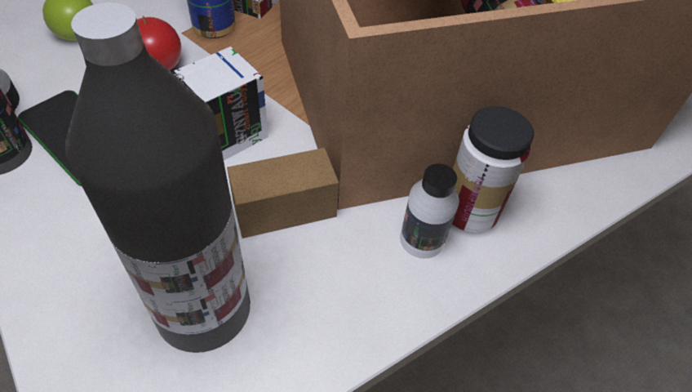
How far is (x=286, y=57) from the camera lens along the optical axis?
0.741 metres

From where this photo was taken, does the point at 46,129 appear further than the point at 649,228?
No

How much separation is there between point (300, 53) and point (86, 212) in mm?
292

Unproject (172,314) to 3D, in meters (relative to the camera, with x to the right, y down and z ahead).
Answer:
(-0.135, 0.093, 0.425)

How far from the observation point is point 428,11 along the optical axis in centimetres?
77.6

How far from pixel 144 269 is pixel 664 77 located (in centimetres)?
53.4

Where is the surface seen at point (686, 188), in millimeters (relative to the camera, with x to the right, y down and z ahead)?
(1176, -27, 1881)

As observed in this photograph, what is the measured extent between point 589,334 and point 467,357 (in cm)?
36.2

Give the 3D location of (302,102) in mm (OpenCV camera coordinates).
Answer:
(-55, -118, 686)

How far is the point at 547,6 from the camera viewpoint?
455mm

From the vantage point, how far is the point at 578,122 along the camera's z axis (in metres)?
0.584

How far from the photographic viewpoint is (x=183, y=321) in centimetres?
43.4

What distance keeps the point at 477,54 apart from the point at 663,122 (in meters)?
0.308

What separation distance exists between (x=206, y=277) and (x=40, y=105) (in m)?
0.403

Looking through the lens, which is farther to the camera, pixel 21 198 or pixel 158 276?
pixel 21 198

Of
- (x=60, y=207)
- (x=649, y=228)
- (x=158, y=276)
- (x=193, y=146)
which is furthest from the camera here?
(x=649, y=228)

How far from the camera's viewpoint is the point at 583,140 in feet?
2.017

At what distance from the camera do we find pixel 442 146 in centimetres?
55.2

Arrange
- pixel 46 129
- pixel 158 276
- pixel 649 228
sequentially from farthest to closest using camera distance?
1. pixel 649 228
2. pixel 46 129
3. pixel 158 276

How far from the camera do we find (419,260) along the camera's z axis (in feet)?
1.824

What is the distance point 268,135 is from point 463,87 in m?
0.252

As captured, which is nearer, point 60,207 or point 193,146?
point 193,146

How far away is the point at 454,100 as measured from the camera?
19.80 inches
